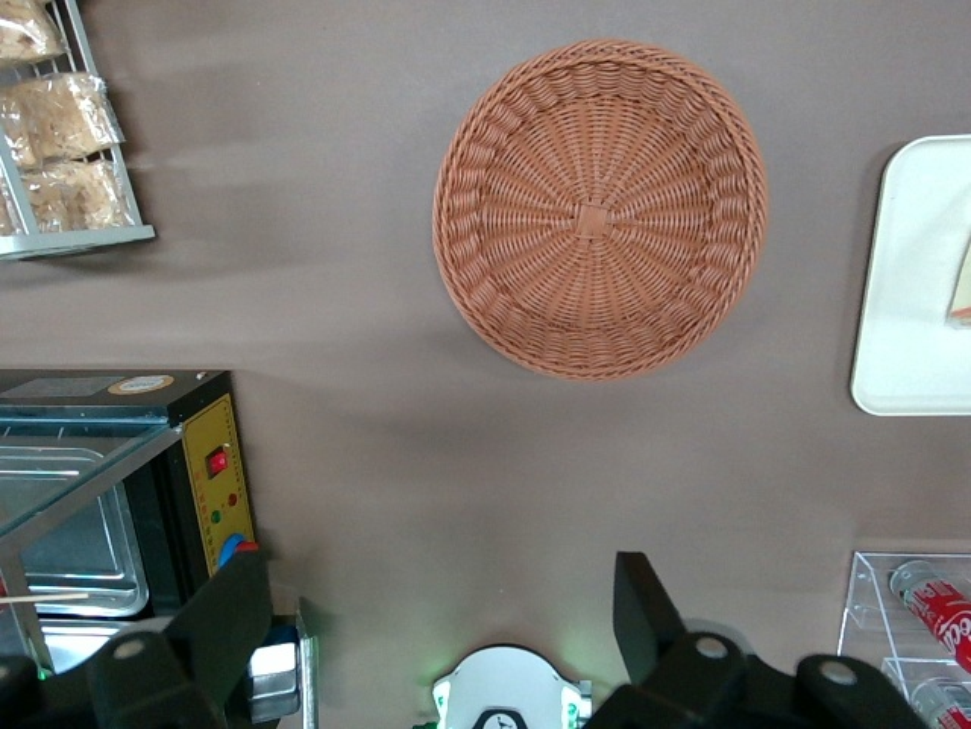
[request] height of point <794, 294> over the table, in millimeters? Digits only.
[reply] 0
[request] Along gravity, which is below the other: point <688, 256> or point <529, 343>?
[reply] point <688, 256>
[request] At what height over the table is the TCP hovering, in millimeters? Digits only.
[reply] 461
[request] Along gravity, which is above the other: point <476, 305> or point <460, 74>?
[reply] point <476, 305>
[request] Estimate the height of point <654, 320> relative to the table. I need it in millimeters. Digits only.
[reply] 21
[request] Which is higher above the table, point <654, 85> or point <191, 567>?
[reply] point <191, 567>
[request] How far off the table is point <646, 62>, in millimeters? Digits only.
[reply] 61
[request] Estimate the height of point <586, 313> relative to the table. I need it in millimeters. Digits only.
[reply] 15
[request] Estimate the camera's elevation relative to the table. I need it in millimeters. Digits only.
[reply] 600
